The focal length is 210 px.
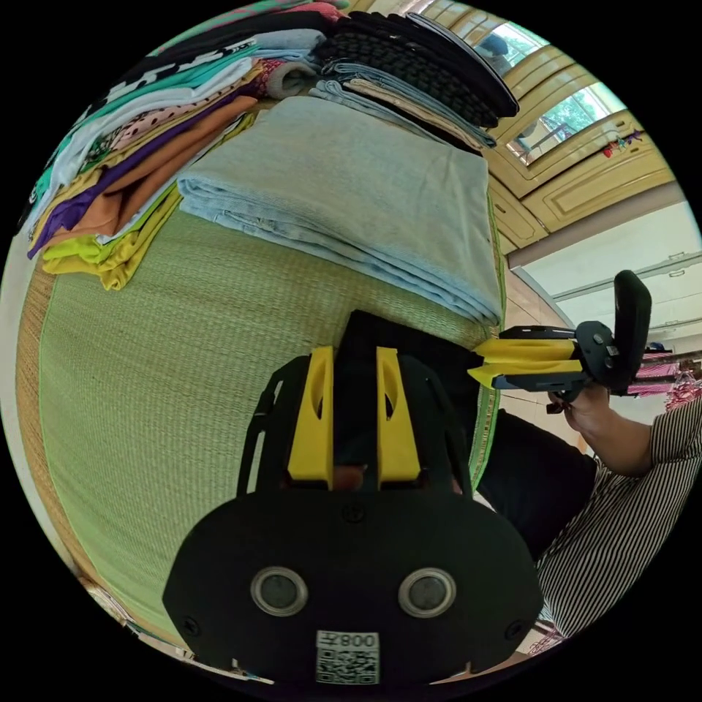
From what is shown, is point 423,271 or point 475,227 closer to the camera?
point 423,271

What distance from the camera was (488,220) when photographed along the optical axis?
0.319 meters

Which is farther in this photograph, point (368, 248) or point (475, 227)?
point (475, 227)

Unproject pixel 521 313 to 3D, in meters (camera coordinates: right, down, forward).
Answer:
(1.513, -0.404, 1.460)

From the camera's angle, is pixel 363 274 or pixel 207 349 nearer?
pixel 207 349

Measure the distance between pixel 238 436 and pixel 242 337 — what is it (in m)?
0.119

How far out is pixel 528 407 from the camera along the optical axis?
4.504 feet

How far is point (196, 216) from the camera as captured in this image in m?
0.206

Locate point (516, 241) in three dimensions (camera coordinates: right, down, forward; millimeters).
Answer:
(1333, -948, 1191)

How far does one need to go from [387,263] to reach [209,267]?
0.759 ft

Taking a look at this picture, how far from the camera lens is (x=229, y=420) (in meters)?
0.212

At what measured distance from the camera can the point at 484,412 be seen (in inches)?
11.55

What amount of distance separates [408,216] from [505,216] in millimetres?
1510

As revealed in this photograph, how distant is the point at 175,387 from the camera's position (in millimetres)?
195

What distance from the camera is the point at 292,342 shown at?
23.6 cm

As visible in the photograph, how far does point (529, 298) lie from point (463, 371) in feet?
6.886

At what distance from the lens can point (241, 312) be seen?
0.222m

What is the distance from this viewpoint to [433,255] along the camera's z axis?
0.764 ft

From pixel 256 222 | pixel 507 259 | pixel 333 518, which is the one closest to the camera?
pixel 333 518

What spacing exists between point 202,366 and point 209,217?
20.4 cm

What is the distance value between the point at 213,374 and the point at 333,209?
0.238m

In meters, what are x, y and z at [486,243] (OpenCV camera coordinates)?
(0.252, -0.217, 0.303)

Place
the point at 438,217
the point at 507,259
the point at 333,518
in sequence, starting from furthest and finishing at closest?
the point at 507,259 > the point at 438,217 > the point at 333,518
